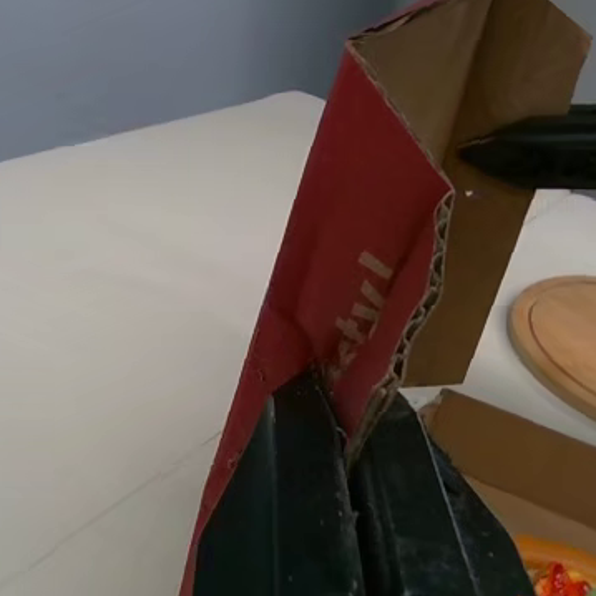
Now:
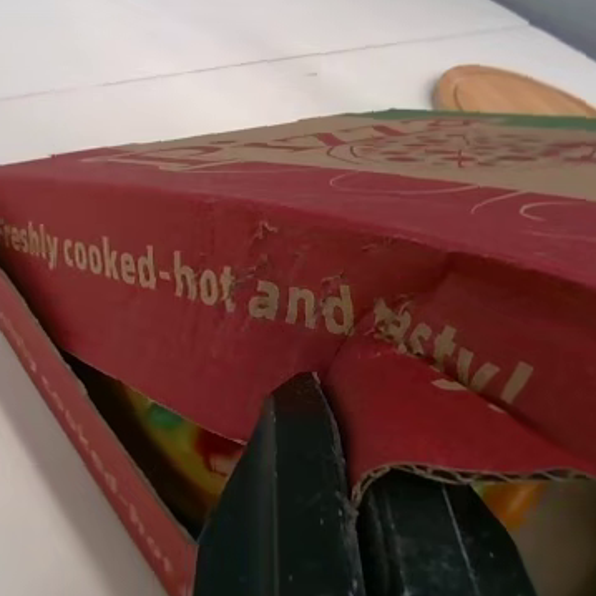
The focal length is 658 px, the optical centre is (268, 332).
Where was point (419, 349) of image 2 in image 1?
moved
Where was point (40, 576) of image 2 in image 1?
out of view
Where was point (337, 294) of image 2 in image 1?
moved
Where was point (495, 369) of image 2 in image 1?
moved
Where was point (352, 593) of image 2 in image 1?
on the gripper
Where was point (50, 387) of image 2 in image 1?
out of view
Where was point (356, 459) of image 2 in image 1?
on the gripper
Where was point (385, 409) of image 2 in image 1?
on the gripper
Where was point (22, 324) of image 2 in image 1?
out of view
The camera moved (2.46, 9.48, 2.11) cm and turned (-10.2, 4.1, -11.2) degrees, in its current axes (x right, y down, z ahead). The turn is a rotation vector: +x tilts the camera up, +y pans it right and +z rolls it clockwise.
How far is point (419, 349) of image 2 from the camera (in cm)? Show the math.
Match in image 1: it moved, so can't triangulate
Depth ≈ 8.4 cm
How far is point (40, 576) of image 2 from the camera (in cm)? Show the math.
Match in image 1: out of view, so can't triangulate
Depth ≈ 17.2 cm
